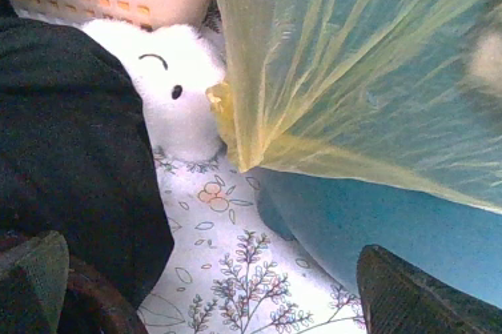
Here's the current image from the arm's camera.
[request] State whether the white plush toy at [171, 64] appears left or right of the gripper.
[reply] Left.
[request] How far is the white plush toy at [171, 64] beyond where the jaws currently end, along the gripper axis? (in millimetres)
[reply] 113 mm.
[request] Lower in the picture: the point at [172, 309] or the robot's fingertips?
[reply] The point at [172, 309].
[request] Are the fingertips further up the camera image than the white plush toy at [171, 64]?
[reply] No.
